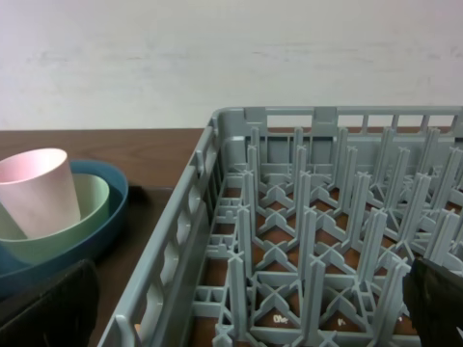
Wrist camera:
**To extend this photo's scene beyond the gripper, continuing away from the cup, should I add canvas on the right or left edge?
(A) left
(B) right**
B

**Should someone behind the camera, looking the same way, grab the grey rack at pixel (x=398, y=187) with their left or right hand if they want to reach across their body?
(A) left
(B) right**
A

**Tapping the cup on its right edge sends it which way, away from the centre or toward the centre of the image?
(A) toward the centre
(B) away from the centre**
B

